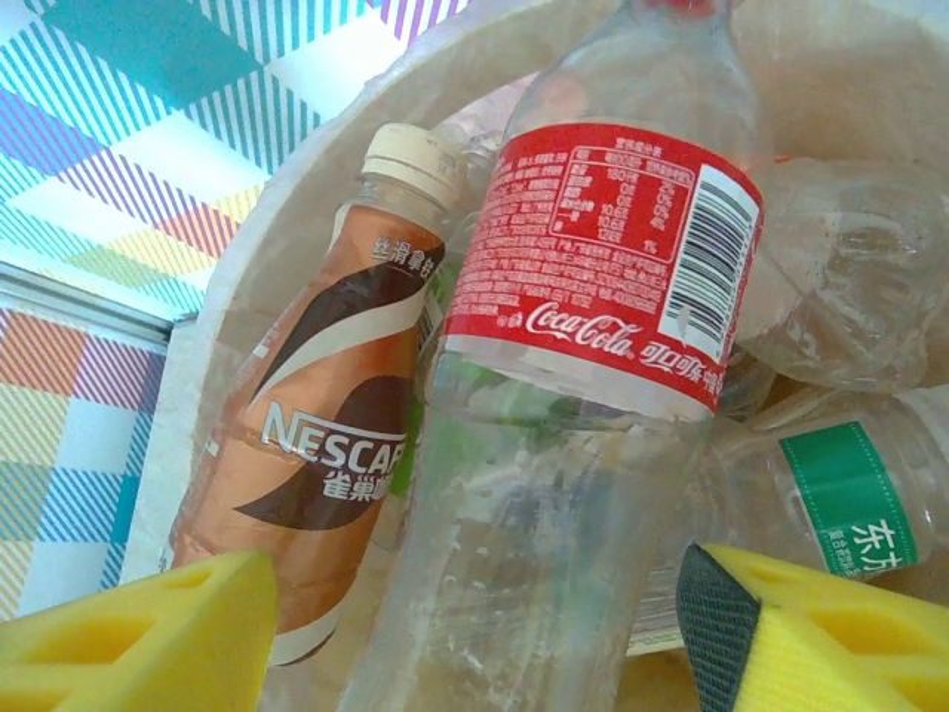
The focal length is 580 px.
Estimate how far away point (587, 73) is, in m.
0.119
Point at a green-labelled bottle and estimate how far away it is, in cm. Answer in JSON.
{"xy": [845, 491], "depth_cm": 13.4}
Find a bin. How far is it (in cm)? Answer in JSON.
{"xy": [260, 223], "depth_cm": 22.9}
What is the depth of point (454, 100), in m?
0.217
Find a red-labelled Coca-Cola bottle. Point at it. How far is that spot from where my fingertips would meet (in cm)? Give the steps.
Where the fingertips would meet: at (476, 577), depth ≈ 9.3 cm
Red-labelled Coca-Cola bottle: at (593, 267), depth ≈ 10.6 cm
Forward = object depth - fingertip depth = 10.6 - 9.3 = 1.3 cm
Right of the fingertips ≈ 2.1 cm
Down from the fingertips ≈ -5.1 cm
Total distance = √(forward² + right² + down²) = √(1.3² + 2.1² + (-5.1)²) = 5.7 cm
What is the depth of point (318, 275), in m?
0.173
